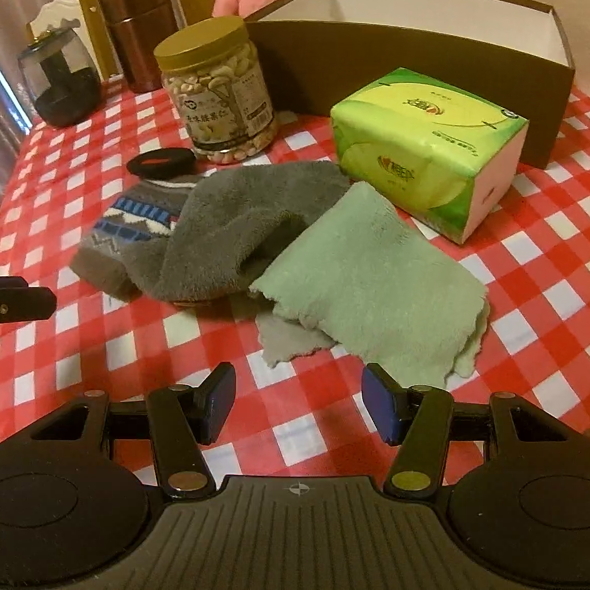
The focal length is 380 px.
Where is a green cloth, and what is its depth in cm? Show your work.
Location: (360, 275)
Opposite edges: (345, 347), (433, 247)
Span in pixels = √((433 - 345)² + (347 - 247)²) = 133 px
Physical span ≈ 8.4 cm
Depth = focal length × physical span / span in pixels = 380 × 8.4 / 133 = 24.0 cm
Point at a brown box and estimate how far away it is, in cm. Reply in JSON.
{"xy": [338, 34], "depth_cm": 30.5}
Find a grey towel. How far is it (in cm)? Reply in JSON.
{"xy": [213, 243], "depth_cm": 24.9}
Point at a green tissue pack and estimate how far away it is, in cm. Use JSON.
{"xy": [431, 144], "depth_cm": 23.2}
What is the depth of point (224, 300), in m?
0.288
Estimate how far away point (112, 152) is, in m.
0.439
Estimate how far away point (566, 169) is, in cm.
30.9
